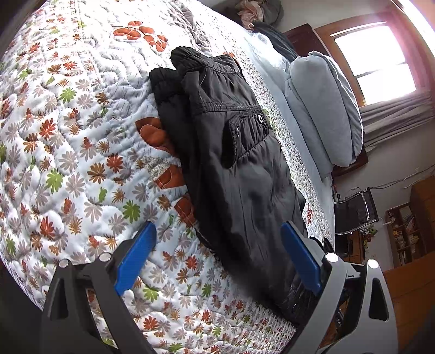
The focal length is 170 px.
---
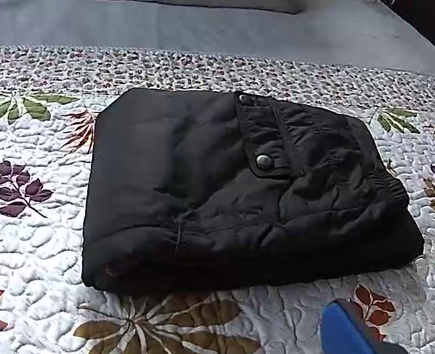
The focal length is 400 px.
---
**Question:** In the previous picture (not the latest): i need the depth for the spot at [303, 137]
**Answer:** 0.872 m

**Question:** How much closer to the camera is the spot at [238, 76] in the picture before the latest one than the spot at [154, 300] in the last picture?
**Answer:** 0.131 m

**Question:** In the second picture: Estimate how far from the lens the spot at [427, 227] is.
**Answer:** 0.452 m

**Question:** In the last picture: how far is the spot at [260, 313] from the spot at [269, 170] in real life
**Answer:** 0.132 m

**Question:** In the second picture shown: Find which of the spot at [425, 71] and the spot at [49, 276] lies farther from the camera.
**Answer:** the spot at [425, 71]

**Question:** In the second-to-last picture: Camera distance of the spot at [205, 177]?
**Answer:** 0.132 m

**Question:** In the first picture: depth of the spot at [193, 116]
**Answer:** 0.118 m

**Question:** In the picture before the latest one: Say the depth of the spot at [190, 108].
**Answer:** 0.116 m

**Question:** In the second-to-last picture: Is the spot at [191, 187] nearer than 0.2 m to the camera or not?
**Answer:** yes

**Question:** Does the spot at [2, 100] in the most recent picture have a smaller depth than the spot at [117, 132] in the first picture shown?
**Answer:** no

